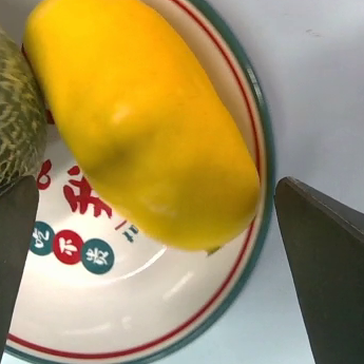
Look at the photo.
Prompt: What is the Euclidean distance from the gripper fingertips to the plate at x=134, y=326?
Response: 3.2 in

